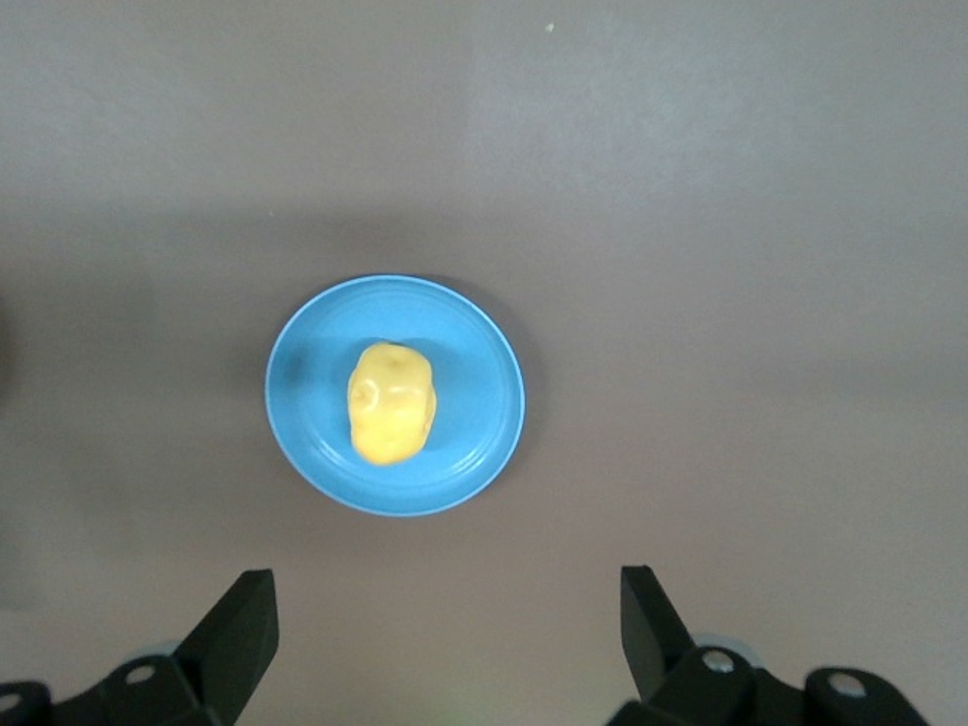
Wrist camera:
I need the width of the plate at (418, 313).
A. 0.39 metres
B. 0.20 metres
B.
